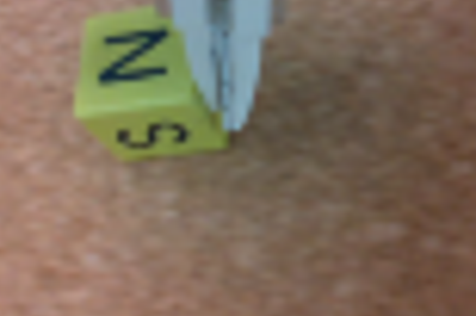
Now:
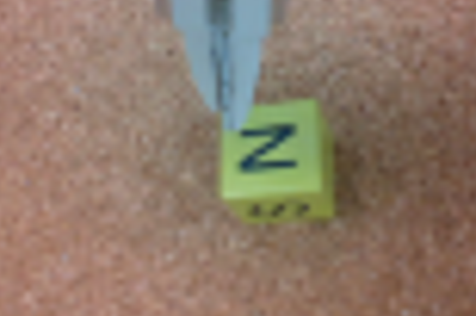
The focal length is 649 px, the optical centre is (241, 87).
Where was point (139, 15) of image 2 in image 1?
out of view
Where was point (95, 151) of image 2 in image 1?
out of view
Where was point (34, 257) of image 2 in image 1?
out of view
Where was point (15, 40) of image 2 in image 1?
out of view
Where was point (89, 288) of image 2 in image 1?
out of view
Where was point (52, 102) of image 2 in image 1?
out of view
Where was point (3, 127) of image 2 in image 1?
out of view
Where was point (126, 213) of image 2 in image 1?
out of view
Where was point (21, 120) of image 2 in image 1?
out of view
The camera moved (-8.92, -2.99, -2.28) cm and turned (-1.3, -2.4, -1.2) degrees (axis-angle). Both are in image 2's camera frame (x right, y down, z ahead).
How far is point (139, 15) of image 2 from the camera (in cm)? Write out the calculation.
Match in image 1: out of view, so can't triangulate
Depth ≈ 29.9 cm
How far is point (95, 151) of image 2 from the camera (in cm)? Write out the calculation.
Match in image 1: out of view, so can't triangulate
Depth ≈ 27.2 cm
